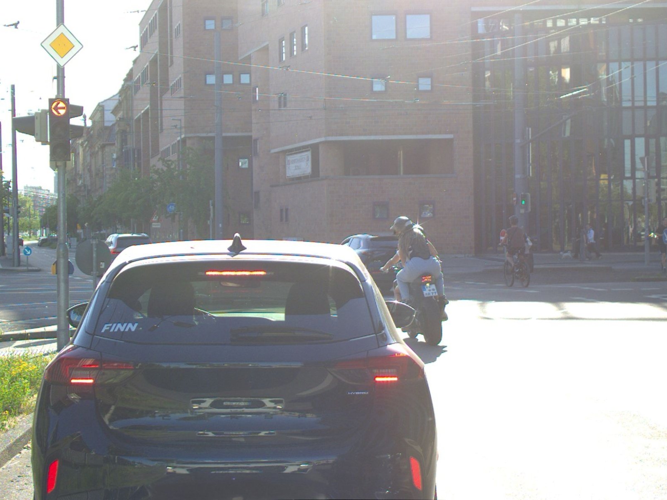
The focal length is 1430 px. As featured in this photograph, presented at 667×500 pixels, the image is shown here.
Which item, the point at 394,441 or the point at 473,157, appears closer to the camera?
the point at 394,441

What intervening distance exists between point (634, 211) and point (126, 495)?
6859 cm

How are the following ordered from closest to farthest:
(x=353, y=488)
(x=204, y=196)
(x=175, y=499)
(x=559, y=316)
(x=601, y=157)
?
1. (x=175, y=499)
2. (x=353, y=488)
3. (x=559, y=316)
4. (x=601, y=157)
5. (x=204, y=196)

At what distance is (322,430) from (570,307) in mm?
22949

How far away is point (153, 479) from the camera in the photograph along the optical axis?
555 cm

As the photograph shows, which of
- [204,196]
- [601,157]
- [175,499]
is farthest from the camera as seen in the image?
[204,196]

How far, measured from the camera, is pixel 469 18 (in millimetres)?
74714

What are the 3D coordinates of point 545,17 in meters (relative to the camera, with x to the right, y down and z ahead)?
(11.27, -12.26, 75.99)

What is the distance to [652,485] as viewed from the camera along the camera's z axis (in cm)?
860

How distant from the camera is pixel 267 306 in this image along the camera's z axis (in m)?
5.90

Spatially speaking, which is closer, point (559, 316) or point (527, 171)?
point (559, 316)

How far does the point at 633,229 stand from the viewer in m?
72.1

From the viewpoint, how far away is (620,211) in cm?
7241

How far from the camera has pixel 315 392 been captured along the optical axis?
5.45m

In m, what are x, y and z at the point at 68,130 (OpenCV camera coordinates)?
(-3.37, -1.51, 18.11)

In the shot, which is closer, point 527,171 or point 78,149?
point 78,149

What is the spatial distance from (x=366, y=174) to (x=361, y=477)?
228 ft

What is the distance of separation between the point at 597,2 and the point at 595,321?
174 feet

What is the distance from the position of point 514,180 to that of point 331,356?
69905 mm

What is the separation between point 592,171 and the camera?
79.5 meters

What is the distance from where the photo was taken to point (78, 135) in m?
18.2

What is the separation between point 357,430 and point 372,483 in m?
0.27

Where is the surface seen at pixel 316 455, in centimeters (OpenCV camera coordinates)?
(-7, 79, 553)
